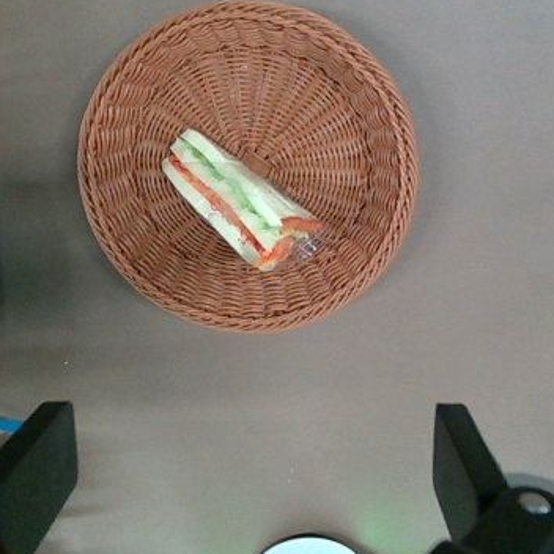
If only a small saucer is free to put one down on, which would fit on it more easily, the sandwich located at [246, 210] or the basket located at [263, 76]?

the sandwich

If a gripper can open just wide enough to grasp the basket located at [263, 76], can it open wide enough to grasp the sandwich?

yes

